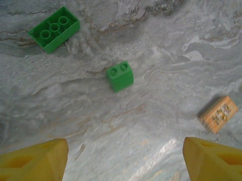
(1) From where this photo was taken, how far away is the small green two-stud brick at (120, 76)? [cm] Round it. Tell me briefly.
Solution: About 20cm from the camera.
(2) From where this photo was taken, how far away is the orange printed tile at (219, 114)? [cm] Round it. Tell me briefly.
Solution: About 23cm from the camera.
(3) From where this photo was taken, how far away is the point at (95, 155)? [cm] Round it. Tell me briefly.
Solution: About 20cm from the camera.
(4) From where this photo was taken, how far away is the longer green brick at (54, 29)? [cm] Round it. Tell me briefly.
Solution: About 21cm from the camera.
(5) From where this photo was taken, how far away is the point at (184, 54)? [cm] Round it. Tell me briefly.
Solution: About 25cm from the camera.
